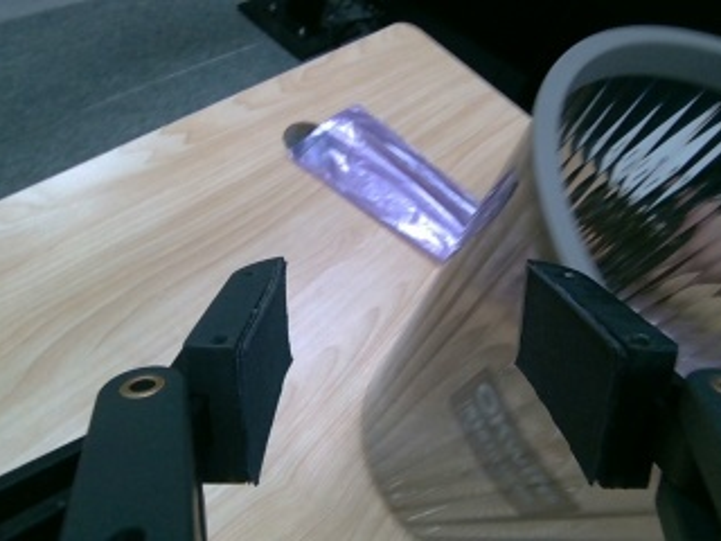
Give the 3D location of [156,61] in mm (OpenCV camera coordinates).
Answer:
(-579, -592, 1385)

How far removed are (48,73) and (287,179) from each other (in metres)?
1.199

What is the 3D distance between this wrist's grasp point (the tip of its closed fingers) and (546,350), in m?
0.033

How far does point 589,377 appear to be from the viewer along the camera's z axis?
7.8cm

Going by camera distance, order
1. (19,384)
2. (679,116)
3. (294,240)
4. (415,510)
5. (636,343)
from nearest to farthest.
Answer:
(636,343) < (679,116) < (415,510) < (19,384) < (294,240)

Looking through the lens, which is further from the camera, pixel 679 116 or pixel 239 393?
pixel 679 116

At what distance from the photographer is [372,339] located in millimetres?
379

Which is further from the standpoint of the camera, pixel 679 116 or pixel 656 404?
pixel 679 116

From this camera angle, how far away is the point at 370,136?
0.485 metres

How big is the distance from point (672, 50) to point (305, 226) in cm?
28.5

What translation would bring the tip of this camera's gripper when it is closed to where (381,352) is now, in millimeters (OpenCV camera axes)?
(6, 55, 261)

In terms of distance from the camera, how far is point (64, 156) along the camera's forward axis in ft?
3.779

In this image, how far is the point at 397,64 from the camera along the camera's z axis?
0.562m

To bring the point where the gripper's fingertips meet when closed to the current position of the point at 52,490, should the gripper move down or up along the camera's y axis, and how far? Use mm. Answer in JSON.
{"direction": "down", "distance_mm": 21}

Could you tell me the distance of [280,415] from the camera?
1.091ft

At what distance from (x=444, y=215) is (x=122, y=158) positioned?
0.285 metres

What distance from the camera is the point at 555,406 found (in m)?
0.090

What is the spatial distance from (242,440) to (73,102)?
1436 mm

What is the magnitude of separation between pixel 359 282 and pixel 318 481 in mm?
154

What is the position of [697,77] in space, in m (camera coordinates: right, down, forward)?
(0.144, -0.082, 0.206)

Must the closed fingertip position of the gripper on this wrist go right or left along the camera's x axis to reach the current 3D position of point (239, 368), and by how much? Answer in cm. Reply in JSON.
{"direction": "left", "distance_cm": 2.8}

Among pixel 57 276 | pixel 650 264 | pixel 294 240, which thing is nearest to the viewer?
pixel 650 264

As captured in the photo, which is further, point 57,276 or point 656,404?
point 57,276

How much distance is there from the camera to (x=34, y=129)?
1171 millimetres

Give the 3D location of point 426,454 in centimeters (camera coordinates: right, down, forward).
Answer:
(3.2, 8.8, 23.4)

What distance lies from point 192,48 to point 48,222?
1281mm

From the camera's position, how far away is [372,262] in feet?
1.360
